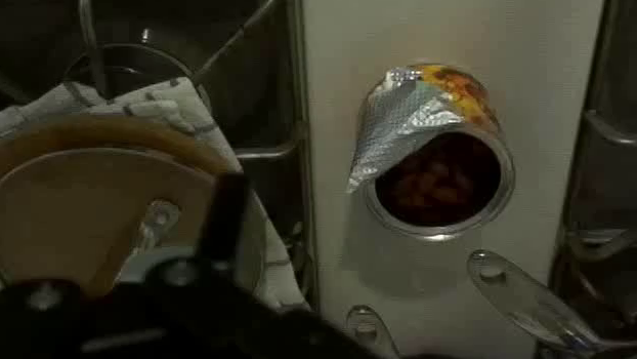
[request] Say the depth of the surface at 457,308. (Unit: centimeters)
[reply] 56.8 cm
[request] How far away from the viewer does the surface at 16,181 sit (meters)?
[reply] 0.427 m
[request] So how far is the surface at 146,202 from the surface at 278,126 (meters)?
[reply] 0.092 m
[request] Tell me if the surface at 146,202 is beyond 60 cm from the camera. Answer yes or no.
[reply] no
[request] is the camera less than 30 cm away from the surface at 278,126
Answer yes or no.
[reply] no
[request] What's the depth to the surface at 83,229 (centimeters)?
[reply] 44.7 cm
